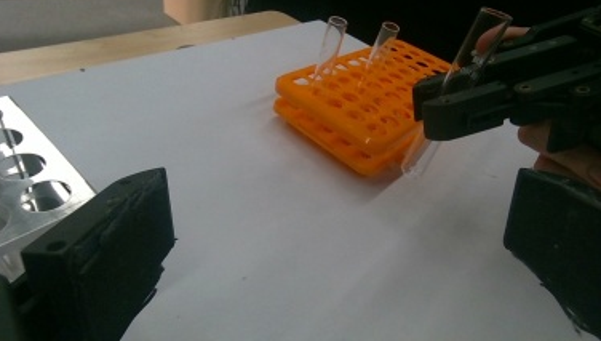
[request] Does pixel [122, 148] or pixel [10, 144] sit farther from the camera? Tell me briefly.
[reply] Pixel [122, 148], I'd say.
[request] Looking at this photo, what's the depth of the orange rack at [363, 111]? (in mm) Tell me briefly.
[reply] Estimated at 310 millimeters.
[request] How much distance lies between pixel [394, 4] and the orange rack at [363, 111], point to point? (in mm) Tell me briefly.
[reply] Roughly 979 millimeters.
